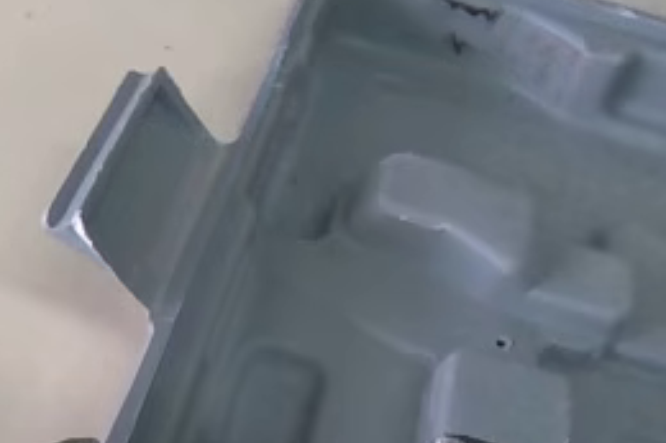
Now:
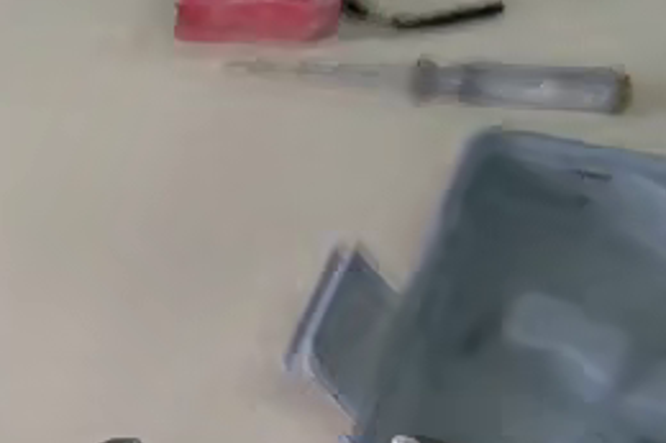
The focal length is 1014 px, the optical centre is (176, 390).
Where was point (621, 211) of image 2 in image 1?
[511, 59]
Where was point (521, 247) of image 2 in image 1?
[385, 100]
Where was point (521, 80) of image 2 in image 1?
out of view
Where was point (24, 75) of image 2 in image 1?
out of view
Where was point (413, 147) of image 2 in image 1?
out of view
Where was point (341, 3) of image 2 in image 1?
out of view
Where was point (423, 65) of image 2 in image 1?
out of view
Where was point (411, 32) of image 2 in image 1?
out of view
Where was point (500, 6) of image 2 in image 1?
out of view
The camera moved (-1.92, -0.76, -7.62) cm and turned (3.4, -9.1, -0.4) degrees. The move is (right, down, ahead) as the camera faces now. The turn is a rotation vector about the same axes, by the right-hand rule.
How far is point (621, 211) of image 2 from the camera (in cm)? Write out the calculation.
Same point in image 1: (511, 59)
Lens distortion: small
Without the rotation = (511, 59) rotated by (-3.4, 9.1, 0.4) degrees = (695, 107)
Disparity in y = 107 - 211 = -104 px
Pixels from centre = 107 - 390 = -283 px
Depth = (focal length * move down - pixels from centre * move ahead) / disparity = (1014 * (-0.76) - (-283) * (-7.62)) / (-104) = (-770.64 - 2156.46) / (-104) = -2927.1 / (-104) = 28.1 cm
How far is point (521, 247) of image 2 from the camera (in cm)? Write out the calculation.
Same point in image 1: (385, 100)
Lens distortion: small
Without the rotation = (385, 100) rotated by (-3.4, 9.1, 0.4) degrees = (557, 154)
Disparity in y = 154 - 247 = -93 px
Pixels from centre = 154 - 390 = -236 px
Depth = (focal length * move down - pixels from centre * move ahead) / disparity = (1014 * (-0.76) - (-236) * (-7.62)) / (-93) = (-770.64 - 1798.32) / (-93) = -2568.96 / (-93) = 27.6 cm
